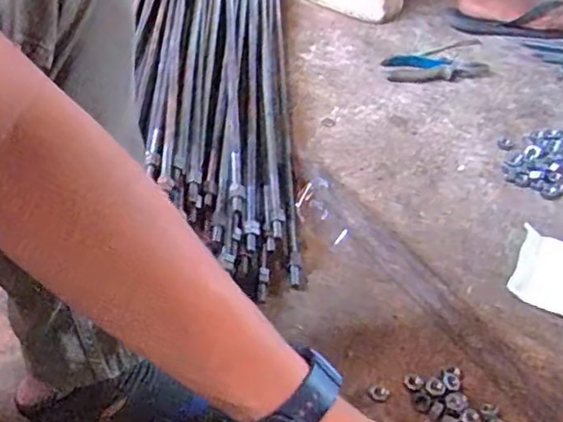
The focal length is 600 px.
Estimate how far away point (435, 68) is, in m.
1.020
